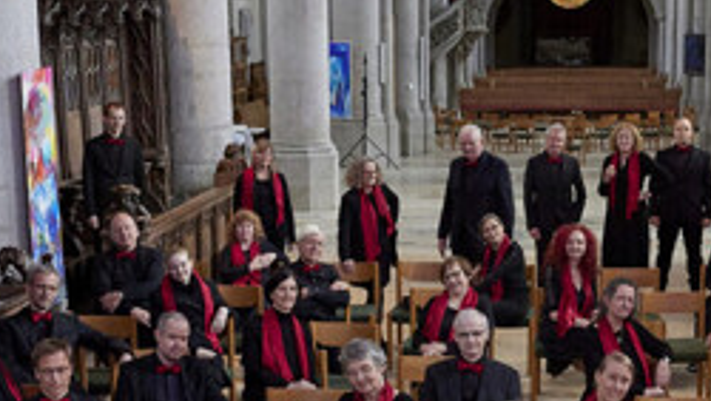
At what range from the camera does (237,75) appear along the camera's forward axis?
30015mm

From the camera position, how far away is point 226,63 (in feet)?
61.8

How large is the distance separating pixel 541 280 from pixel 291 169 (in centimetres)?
1002

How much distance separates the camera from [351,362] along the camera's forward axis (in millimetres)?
7894

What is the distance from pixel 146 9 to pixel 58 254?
234 inches

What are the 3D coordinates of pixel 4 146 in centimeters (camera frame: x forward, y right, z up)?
(1174, -249, 38)

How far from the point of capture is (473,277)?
1211 cm

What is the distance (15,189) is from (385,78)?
52.6 ft

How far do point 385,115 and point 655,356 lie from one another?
18443 millimetres

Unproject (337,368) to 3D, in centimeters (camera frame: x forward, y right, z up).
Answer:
(1165, -13, -120)

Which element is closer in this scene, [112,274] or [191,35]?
[112,274]

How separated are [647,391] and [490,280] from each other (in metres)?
2.95

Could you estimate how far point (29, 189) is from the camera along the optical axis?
38.7ft

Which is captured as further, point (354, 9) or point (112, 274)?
point (354, 9)

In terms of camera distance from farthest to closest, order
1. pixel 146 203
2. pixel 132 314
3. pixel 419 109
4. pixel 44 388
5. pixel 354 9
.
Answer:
pixel 419 109, pixel 354 9, pixel 146 203, pixel 132 314, pixel 44 388

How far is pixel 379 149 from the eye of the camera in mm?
27062

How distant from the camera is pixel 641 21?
55.3m

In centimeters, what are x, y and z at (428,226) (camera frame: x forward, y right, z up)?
(2115, 94, -33)

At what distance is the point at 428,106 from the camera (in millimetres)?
32902

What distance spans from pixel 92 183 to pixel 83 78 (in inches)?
112

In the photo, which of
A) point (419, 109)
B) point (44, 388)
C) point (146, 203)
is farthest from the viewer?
point (419, 109)

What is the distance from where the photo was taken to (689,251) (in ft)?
48.0

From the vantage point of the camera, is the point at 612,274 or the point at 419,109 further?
the point at 419,109
